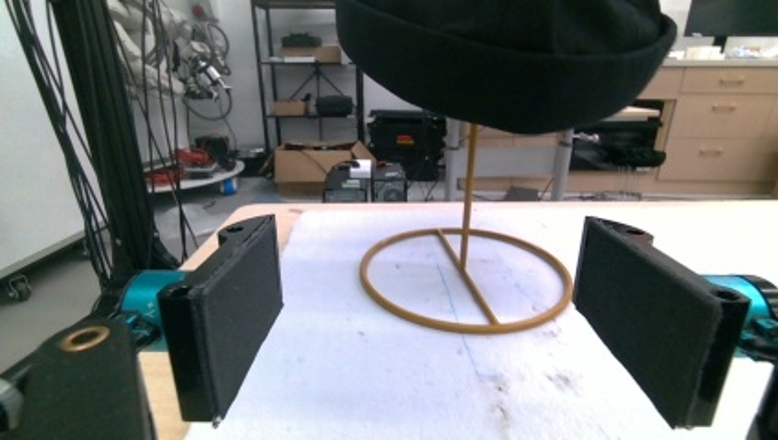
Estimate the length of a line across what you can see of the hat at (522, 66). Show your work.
True size ≈ 15.4 cm
Edge pixels: (358, 66), (657, 66)
Size in pixels = 657 - 358 = 299 px
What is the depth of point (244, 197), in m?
2.57
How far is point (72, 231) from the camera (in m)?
1.82
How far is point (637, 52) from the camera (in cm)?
18.7
